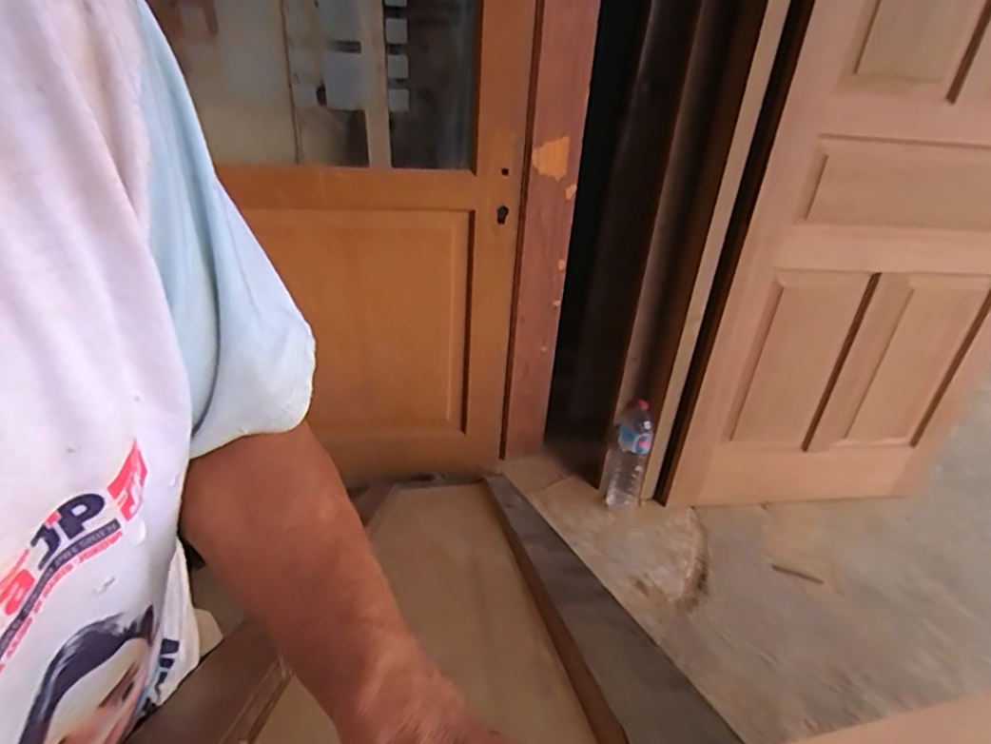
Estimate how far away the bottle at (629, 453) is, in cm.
163.4
